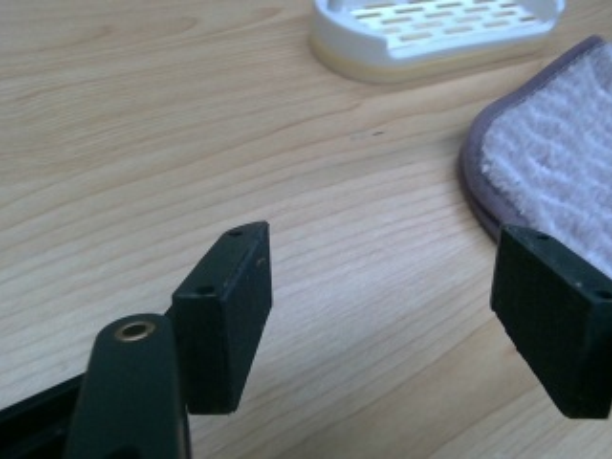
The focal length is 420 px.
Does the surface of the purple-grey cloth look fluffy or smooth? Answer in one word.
Fluffy
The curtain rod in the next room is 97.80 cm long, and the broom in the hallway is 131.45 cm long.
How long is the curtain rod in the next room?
The curtain rod in the next room is 97.80 cm long.
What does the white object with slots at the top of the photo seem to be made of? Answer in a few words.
Hard plastic
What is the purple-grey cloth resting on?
The cloth is resting on a light wood-grain surface.
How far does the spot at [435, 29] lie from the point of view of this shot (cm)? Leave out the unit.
23.0
